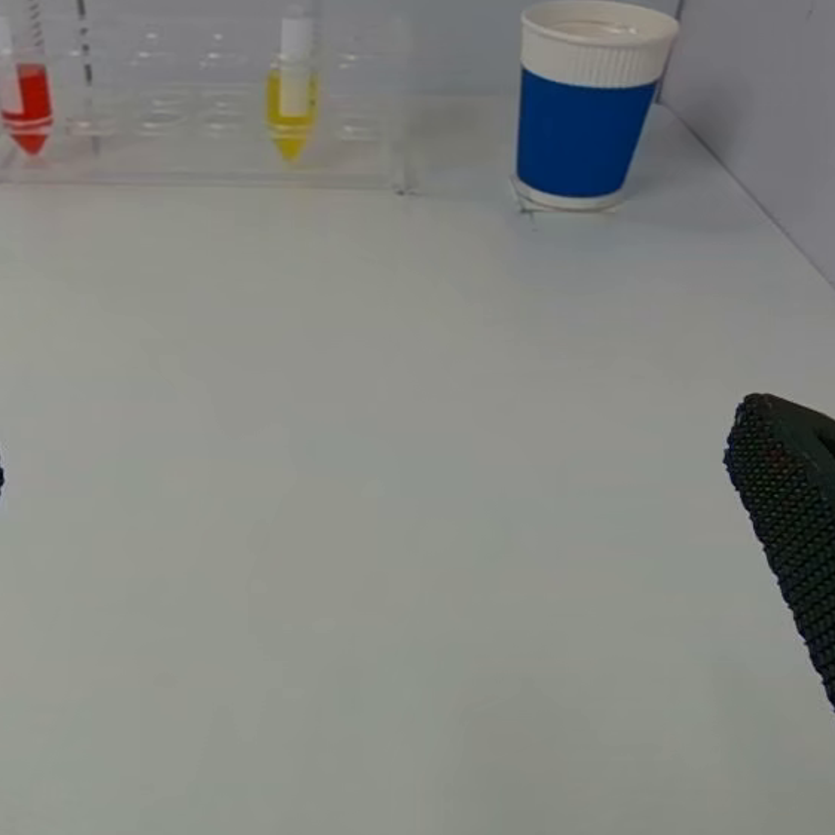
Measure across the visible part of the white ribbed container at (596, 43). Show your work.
True span ≈ 10.8 cm
Opposite edges: (591, 208), (601, 1)
Span in pixels = √((601 - 591)² + (208 - 1)²) = 207 px
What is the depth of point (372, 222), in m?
0.503
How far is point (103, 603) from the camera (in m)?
0.289
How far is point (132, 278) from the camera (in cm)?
45.2
